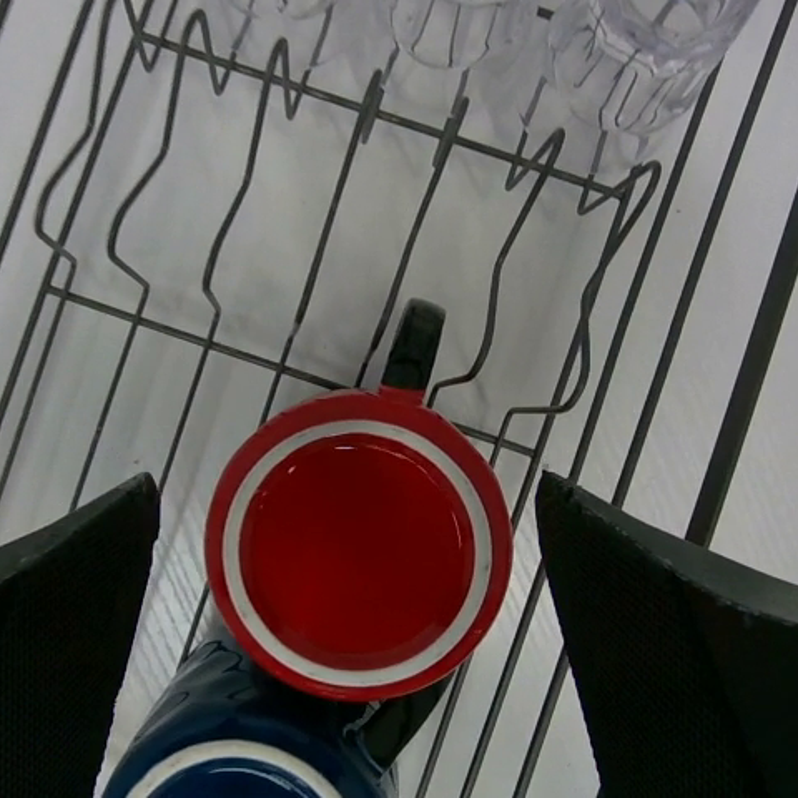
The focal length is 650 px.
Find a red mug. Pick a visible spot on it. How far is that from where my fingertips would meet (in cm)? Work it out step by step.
Where the fingertips would meet: pixel (344, 491), depth ≈ 14.9 cm
Red mug: pixel (358, 541), depth ≈ 16.7 cm
Forward = object depth − fingertip depth = 16.7 − 14.9 = 1.8 cm
Right of the fingertips ≈ 0.3 cm
Down from the fingertips ≈ 1.5 cm
Straight-line distance = √(forward² + right² + down²) = √(1.8² + 0.3² + 1.5²) = 2.4 cm
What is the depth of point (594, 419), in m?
0.272
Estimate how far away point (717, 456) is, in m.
0.273
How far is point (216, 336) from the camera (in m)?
0.276
